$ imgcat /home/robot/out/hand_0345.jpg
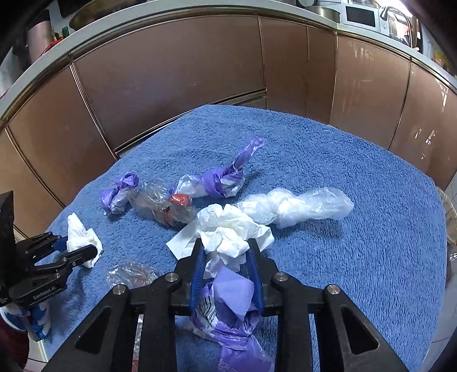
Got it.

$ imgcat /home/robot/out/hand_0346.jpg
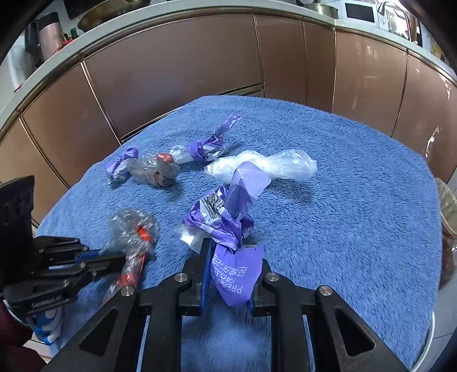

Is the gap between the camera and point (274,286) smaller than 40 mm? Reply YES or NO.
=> NO
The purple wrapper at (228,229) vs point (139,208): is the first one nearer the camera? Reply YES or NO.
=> YES
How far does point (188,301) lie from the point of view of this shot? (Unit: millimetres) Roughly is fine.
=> Point (188,301) sits about 66 mm away.
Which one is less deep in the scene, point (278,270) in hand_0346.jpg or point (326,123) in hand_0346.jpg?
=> The nearer one is point (278,270) in hand_0346.jpg.
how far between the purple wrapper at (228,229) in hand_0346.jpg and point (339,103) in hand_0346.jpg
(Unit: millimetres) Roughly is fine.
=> About 1175 mm, straight-line.
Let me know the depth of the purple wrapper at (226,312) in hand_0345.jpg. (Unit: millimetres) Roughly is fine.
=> 84 mm, roughly.
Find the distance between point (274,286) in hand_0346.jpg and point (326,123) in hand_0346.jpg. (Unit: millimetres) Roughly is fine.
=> Roughly 282 mm in a straight line.
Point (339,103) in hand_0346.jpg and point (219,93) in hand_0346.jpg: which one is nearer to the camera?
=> It looks like point (219,93) in hand_0346.jpg is nearer.
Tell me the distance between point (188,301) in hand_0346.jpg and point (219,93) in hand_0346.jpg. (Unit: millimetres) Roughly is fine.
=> Roughly 621 mm in a straight line.
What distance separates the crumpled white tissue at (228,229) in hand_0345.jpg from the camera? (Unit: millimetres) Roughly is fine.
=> It's about 123 mm away.
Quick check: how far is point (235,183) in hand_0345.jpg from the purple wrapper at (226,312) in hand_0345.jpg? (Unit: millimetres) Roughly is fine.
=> Looks like 131 mm.
